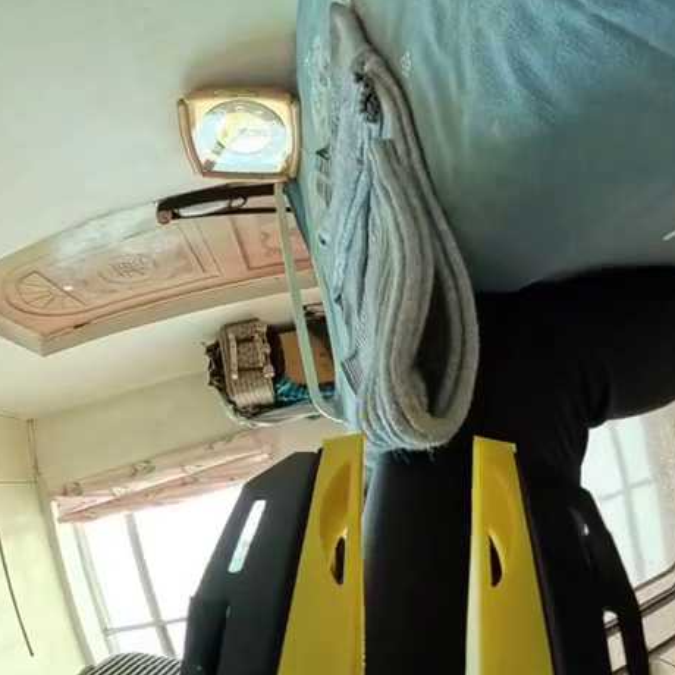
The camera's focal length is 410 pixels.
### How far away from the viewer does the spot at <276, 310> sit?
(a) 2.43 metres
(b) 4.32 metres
(a)

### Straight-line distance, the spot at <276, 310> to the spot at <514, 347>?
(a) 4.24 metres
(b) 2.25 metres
(b)

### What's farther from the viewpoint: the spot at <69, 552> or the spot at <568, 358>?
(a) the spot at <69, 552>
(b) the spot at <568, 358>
(a)

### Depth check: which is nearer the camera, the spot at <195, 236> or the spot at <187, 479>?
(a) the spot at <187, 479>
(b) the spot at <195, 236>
(b)

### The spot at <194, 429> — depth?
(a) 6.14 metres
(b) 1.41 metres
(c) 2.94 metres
(c)

